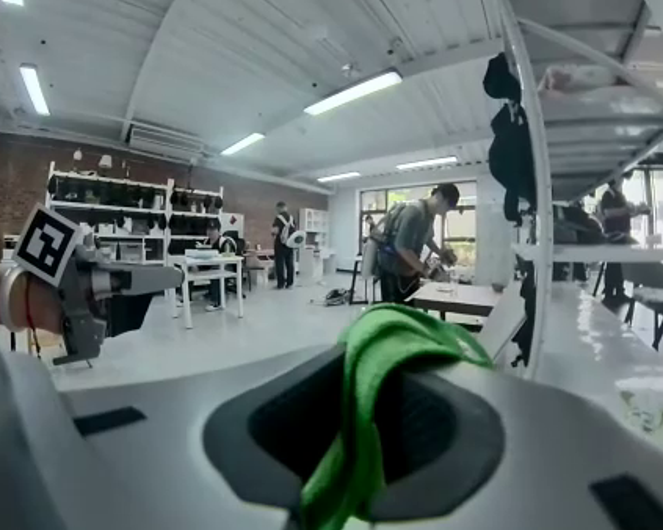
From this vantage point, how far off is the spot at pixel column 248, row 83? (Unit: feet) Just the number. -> 7.9
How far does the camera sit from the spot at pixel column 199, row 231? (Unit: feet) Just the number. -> 14.0
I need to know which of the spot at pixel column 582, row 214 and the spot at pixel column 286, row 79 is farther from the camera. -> spot at pixel column 286, row 79
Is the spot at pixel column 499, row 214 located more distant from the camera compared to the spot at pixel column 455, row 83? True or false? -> true
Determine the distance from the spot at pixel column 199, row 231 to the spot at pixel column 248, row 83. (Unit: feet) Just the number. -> 9.3
